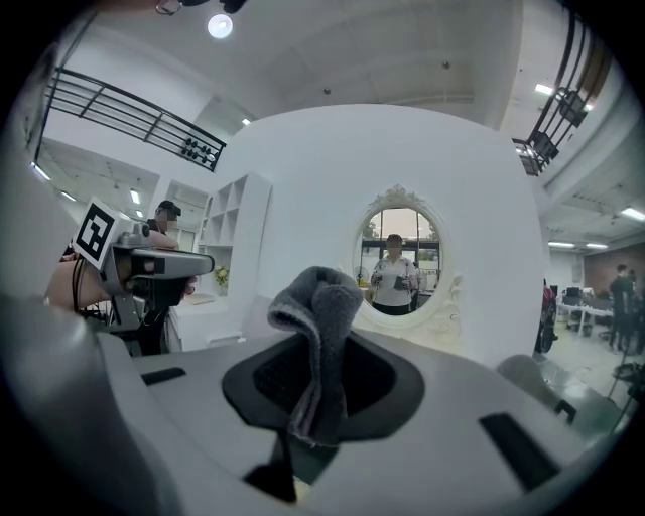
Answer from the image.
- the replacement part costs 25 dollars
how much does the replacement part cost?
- it costs 25 dollars.
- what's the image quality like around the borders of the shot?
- the borders are dark and curved, with the strong warping of a fisheye lens.
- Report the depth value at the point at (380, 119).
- 33.1 inches
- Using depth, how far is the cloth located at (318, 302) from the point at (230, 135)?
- 177.7 inches
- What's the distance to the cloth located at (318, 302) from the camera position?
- 3.6 inches
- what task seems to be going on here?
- it looks like the gripper is picking up or moving a grey cloth.
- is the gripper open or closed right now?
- looks closed
